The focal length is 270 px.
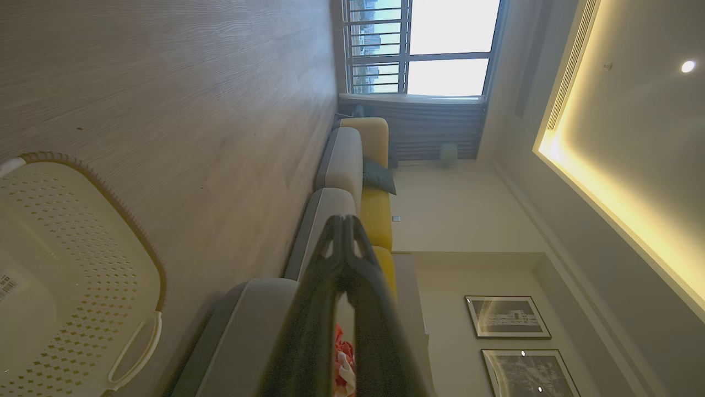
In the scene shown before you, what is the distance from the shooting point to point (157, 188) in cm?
62.3

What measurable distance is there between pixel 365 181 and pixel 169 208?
2.412 m

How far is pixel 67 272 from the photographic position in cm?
40.5

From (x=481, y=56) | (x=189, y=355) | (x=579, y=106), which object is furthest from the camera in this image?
(x=481, y=56)

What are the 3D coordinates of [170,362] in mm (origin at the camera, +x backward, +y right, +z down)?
(-646, -445, 430)

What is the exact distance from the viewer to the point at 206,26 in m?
0.804

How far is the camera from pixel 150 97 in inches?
23.65

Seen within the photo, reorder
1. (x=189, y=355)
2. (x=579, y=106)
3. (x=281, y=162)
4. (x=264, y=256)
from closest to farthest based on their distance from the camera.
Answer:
(x=189, y=355) < (x=264, y=256) < (x=281, y=162) < (x=579, y=106)

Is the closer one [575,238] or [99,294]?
[99,294]

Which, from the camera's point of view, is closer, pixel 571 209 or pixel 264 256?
pixel 264 256

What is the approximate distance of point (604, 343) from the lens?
2.003 m

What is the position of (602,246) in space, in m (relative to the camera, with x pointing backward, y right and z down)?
(-2.499, 2.445, 0.548)

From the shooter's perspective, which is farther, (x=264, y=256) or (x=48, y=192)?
(x=264, y=256)

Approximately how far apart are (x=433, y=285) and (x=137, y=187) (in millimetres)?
3038

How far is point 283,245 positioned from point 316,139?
1.134 meters

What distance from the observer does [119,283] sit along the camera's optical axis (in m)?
0.427

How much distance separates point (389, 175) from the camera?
324.5 cm

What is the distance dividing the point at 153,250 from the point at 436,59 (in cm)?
462.9

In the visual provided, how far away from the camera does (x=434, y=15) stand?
12.457 feet

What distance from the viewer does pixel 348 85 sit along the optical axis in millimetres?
3959

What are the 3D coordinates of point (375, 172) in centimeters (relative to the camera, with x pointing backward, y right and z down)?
(-310.5, 29.2, -19.5)

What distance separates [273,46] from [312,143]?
895mm

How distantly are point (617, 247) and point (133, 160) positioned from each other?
342.3 centimetres
